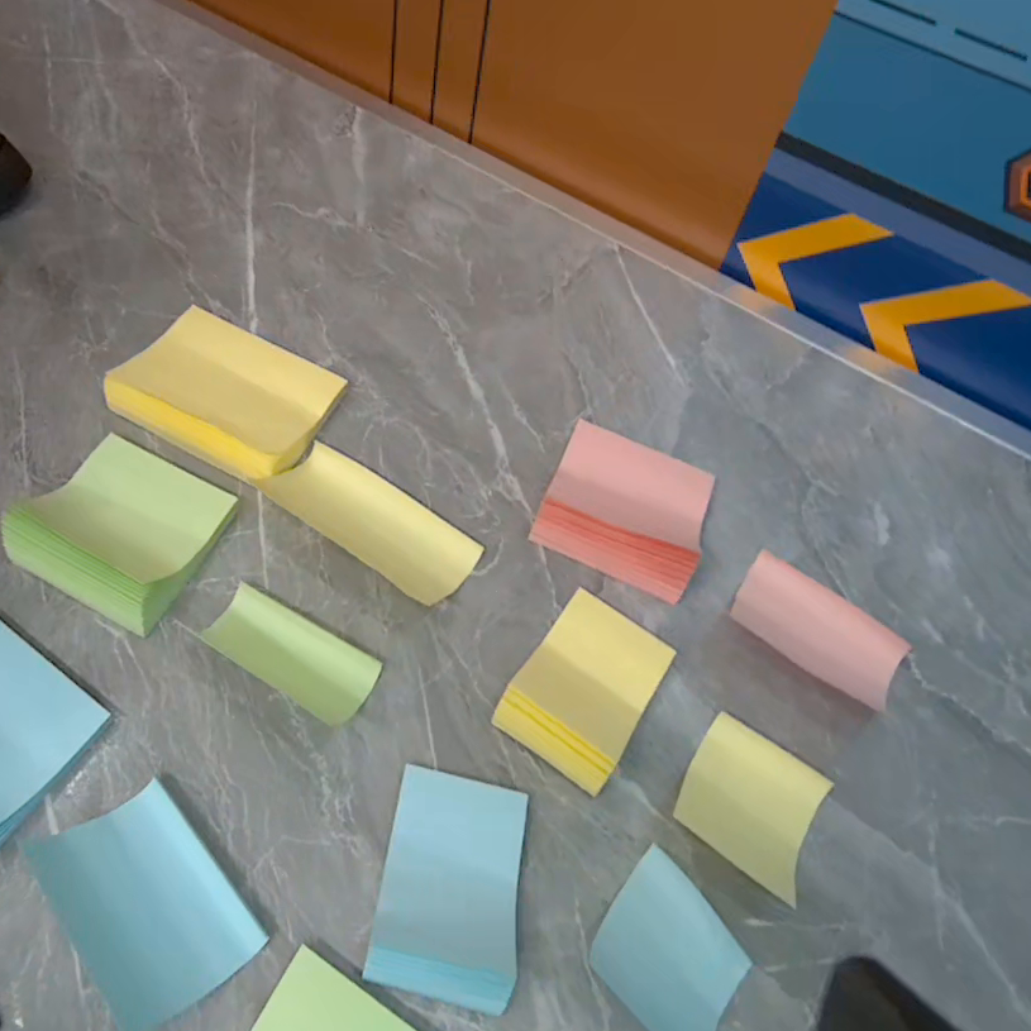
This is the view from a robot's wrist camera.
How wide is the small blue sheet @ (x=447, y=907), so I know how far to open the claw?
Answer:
5.1 cm
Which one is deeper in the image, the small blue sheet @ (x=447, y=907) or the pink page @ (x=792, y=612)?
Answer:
the pink page
